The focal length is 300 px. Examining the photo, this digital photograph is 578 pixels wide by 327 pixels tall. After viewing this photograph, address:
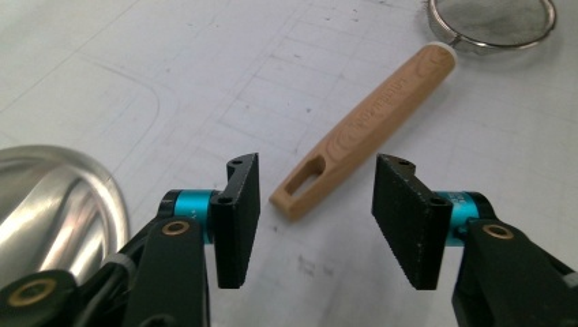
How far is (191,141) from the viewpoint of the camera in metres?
0.162

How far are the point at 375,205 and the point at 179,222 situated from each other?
0.225 feet

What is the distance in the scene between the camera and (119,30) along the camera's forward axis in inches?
8.62

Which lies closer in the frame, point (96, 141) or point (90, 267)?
point (90, 267)

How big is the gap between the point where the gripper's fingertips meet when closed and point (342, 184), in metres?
0.034

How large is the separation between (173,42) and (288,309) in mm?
187

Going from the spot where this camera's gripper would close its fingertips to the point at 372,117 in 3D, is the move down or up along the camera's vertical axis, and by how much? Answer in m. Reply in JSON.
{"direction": "up", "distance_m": 0.028}

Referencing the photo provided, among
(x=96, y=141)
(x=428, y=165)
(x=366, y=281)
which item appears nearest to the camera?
(x=366, y=281)

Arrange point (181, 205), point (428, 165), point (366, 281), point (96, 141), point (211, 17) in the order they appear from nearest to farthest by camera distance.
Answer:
point (181, 205)
point (366, 281)
point (428, 165)
point (96, 141)
point (211, 17)

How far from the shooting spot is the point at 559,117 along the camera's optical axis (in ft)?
0.503

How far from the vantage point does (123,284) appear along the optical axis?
2.41 inches

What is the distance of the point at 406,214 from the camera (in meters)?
0.081

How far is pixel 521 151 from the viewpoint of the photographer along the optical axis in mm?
145

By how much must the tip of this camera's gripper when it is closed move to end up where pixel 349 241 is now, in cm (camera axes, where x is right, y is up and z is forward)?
(1.6, -2.8, 1.6)

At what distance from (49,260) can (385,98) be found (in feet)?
0.552

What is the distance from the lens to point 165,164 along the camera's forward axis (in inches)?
6.14

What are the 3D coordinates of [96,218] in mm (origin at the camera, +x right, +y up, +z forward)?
(-90, -26, 137)

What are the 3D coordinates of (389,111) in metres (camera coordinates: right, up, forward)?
(0.048, 0.025, 0.140)

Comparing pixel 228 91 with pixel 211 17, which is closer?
pixel 228 91

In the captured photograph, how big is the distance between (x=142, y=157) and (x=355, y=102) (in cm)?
12.1

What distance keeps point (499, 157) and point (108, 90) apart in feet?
0.747

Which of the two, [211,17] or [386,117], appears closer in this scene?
[386,117]

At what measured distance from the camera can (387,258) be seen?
0.124 metres

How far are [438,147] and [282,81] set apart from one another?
3.75 inches

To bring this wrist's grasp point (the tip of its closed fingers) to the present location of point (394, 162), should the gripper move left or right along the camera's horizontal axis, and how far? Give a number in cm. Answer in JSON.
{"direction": "right", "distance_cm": 2.3}

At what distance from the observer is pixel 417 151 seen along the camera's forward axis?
14.9cm

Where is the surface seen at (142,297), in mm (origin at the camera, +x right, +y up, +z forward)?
(-24, -22, 48)
